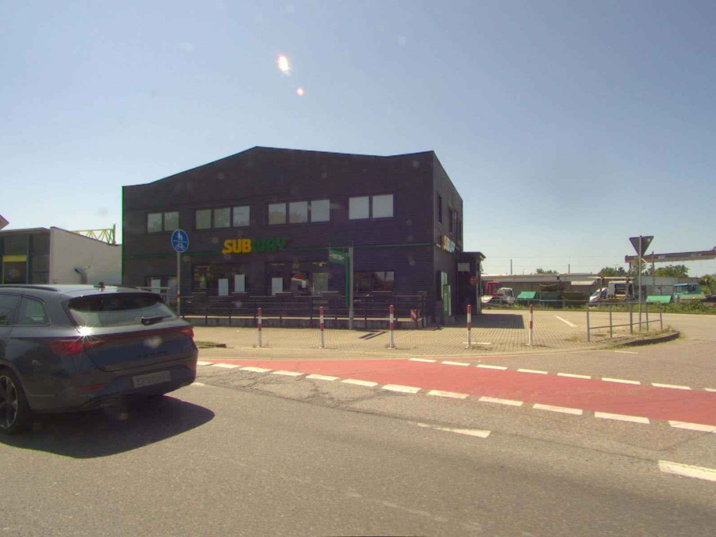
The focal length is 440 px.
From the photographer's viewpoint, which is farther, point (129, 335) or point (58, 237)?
point (58, 237)

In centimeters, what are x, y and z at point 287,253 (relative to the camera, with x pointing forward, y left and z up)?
(2182, 345, 72)

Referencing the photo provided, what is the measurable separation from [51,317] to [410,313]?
1266 centimetres

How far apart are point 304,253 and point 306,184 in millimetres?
3219

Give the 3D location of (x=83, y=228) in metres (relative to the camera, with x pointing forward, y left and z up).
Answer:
(39.58, 24.08, 3.33)

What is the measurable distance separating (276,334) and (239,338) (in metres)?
1.36

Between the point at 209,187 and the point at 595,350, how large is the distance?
1986 centimetres

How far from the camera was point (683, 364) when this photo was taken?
28.5ft

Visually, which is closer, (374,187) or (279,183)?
(374,187)

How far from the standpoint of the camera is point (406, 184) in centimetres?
1973

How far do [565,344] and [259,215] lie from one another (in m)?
15.7

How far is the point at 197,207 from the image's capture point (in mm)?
23947

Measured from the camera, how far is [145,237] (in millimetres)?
25103

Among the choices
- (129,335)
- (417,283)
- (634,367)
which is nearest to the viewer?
(129,335)

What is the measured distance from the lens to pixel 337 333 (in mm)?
15383

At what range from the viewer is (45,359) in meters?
4.21

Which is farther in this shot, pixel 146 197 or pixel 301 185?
pixel 146 197

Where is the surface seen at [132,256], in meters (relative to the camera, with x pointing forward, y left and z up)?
(25.36, 12.75, 0.65)

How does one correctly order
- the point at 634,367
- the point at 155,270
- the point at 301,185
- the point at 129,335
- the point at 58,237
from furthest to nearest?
1. the point at 58,237
2. the point at 155,270
3. the point at 301,185
4. the point at 634,367
5. the point at 129,335

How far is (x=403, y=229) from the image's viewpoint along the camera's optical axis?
19.7 metres

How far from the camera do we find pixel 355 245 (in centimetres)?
2041

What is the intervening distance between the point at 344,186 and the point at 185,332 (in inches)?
647

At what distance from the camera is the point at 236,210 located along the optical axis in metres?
23.2
